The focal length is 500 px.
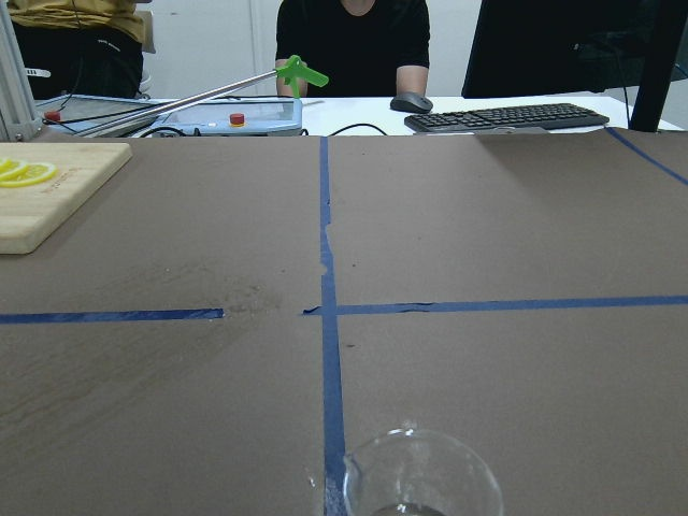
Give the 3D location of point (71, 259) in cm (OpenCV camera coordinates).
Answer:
(-21.5, 0.3, 39.1)

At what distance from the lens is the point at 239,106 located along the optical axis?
1.10m

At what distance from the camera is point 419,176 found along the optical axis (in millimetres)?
553

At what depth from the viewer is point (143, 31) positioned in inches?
64.95

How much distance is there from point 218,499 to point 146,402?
7.5 cm

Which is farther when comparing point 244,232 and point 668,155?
point 668,155

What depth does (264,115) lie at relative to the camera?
1.04 m

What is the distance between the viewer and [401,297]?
1.150 ft

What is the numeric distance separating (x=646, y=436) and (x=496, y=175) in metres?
0.36

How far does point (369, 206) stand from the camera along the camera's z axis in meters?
0.48

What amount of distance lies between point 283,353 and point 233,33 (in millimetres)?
2380

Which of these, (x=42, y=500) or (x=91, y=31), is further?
(x=91, y=31)

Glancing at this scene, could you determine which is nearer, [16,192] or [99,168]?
[16,192]

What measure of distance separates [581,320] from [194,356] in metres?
0.25

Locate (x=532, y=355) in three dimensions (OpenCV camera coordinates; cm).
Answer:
(11.3, 6.0, 29.9)

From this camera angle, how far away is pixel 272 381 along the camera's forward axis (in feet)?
0.92

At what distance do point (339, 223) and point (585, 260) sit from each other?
0.680ft

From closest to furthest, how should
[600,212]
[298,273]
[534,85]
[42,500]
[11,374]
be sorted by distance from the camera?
[42,500] → [11,374] → [298,273] → [600,212] → [534,85]

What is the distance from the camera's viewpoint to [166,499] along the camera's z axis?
216 mm

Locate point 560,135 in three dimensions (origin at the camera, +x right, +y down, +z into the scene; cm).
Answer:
(29.8, -16.7, 68.9)

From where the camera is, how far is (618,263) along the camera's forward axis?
393mm

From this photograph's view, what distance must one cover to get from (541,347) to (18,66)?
659mm

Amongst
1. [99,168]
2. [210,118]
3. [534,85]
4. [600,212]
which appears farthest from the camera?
[210,118]
